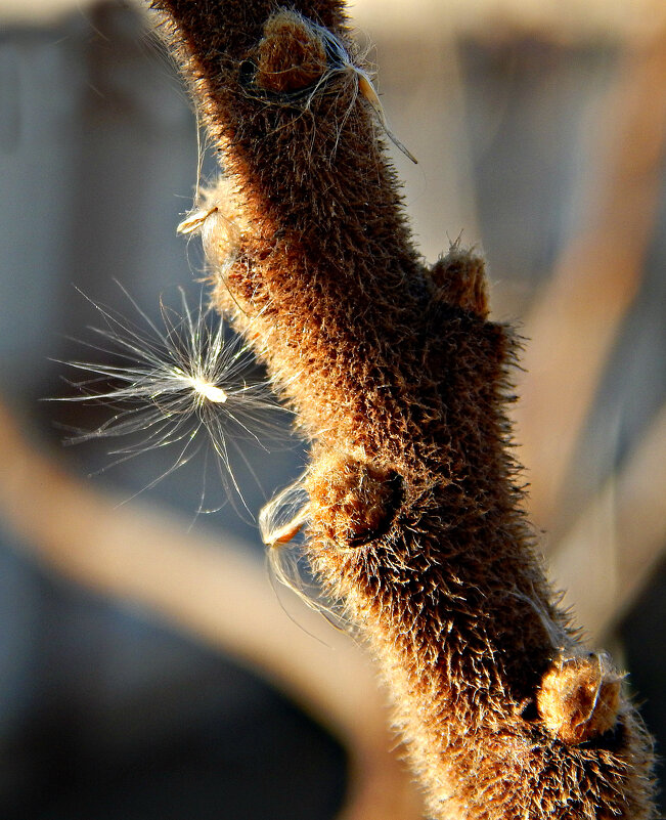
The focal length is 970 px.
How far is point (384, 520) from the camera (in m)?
0.040
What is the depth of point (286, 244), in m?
0.041
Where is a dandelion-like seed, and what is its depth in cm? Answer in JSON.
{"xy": [178, 388], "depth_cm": 5.6}
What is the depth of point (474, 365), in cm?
4.1
